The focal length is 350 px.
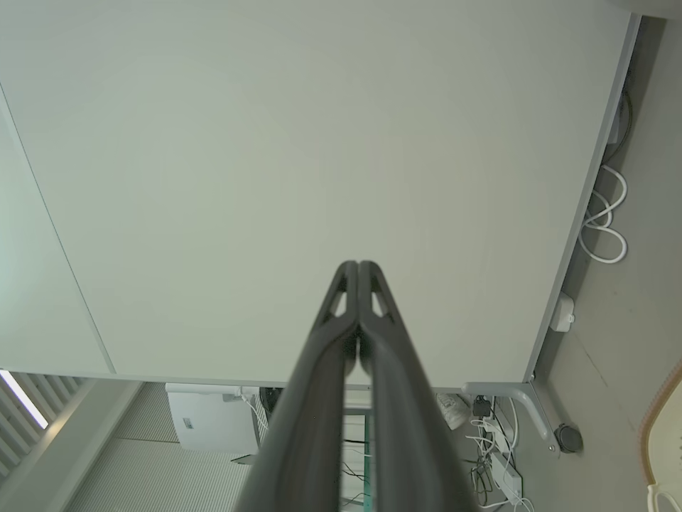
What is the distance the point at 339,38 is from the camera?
0.588m

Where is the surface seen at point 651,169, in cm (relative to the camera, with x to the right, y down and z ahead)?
(57.1, -15.9, 58.7)

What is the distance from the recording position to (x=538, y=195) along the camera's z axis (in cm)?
69.0

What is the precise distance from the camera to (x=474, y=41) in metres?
0.571

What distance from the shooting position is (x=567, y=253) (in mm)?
747

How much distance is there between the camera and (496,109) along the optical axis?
61.9 cm

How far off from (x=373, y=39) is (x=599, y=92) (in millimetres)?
422

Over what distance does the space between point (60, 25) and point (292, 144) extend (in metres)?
0.441

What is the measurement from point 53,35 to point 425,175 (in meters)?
0.718

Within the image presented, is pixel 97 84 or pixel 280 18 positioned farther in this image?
pixel 97 84

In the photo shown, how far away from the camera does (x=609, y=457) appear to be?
691 millimetres

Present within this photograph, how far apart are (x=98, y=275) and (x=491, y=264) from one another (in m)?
0.942

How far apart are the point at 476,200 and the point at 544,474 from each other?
34.08 inches

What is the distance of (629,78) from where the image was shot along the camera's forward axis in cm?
63.6

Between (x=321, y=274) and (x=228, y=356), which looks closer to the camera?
(x=321, y=274)

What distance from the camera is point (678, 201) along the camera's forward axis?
531 millimetres

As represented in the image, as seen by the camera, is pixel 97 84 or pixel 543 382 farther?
pixel 543 382

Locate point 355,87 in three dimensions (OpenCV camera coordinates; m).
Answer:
(0.026, -0.304, 0.624)

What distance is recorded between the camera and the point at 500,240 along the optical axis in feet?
2.447

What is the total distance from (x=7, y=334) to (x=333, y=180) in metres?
1.037

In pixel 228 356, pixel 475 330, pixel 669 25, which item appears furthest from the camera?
pixel 228 356

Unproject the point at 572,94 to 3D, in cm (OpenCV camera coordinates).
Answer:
(42.1, -29.4, 59.5)

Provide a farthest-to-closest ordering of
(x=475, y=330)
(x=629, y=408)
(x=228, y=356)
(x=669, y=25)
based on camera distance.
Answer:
(x=228, y=356)
(x=475, y=330)
(x=629, y=408)
(x=669, y=25)
